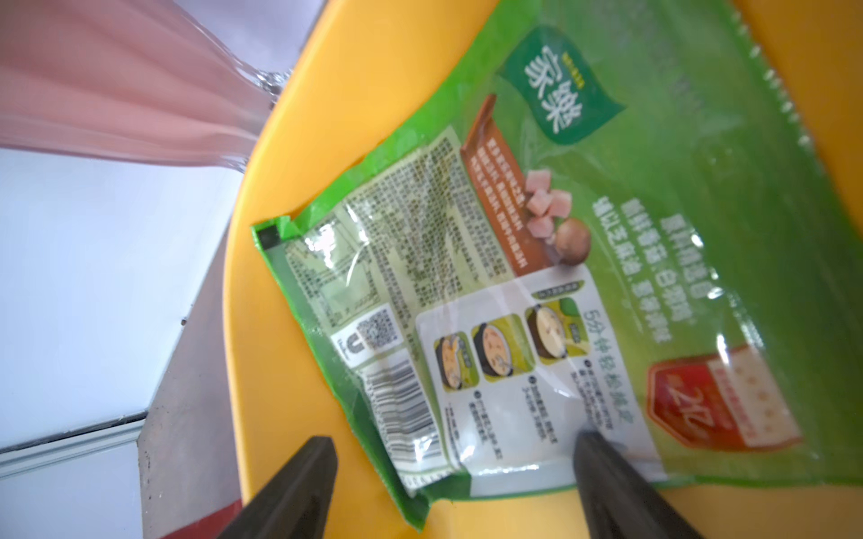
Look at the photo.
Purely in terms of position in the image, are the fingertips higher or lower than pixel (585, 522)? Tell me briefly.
In the image, the fingertips appear higher than pixel (585, 522).

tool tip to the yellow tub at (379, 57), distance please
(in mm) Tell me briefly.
Roughly 111mm.

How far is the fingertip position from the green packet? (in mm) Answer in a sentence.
It measures 68mm.

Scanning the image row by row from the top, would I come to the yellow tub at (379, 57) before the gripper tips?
Yes.

